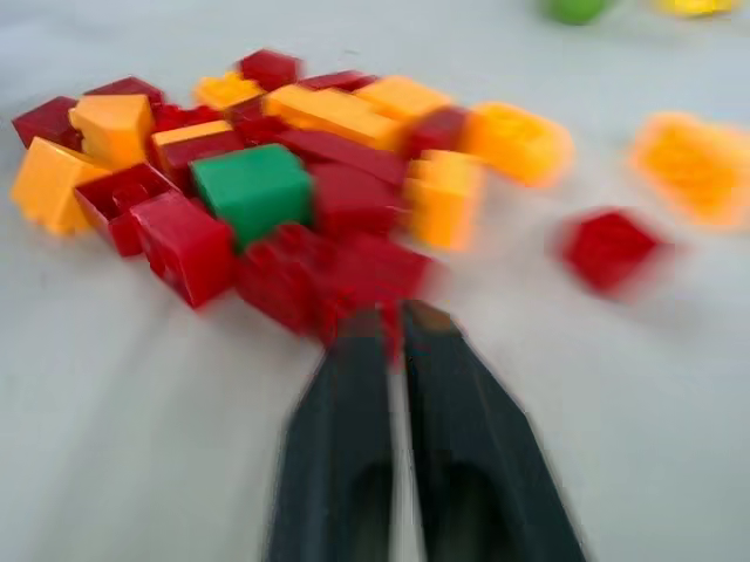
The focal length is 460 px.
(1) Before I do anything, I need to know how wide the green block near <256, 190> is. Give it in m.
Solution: 0.038 m
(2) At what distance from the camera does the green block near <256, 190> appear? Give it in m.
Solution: 0.167 m
